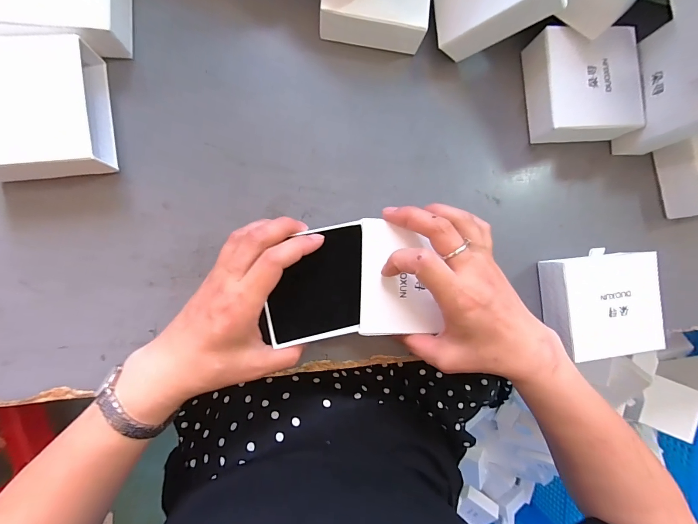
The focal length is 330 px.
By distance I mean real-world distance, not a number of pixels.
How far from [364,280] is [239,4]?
274mm

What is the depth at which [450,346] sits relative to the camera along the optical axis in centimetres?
24.6

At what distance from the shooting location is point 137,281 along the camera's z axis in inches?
10.90

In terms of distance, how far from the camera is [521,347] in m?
0.24

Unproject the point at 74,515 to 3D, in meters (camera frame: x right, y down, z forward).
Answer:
(-0.192, 0.177, 0.231)

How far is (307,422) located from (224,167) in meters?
0.25

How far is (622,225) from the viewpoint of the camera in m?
0.34

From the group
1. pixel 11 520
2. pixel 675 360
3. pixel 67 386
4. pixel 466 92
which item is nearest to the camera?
pixel 11 520

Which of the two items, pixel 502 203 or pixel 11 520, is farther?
pixel 502 203

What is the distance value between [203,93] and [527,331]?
32.6 cm

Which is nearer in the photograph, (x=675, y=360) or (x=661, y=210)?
(x=661, y=210)

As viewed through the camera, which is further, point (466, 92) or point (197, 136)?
point (466, 92)

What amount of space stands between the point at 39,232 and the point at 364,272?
0.27m

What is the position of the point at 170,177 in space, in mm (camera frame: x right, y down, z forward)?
(-150, -71, 277)

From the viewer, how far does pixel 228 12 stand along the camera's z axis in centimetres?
29.6

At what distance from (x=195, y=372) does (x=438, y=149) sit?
0.28 meters

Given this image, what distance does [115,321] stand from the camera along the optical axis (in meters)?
0.28

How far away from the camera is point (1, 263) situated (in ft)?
0.87

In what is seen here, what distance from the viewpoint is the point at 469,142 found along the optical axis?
31.9 centimetres

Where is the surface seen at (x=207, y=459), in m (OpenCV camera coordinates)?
(-0.140, 0.195, 0.326)

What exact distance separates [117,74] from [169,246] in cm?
15.3

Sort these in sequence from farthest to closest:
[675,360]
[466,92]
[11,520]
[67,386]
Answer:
[675,360] > [466,92] > [67,386] > [11,520]

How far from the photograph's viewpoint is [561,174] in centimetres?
33.9
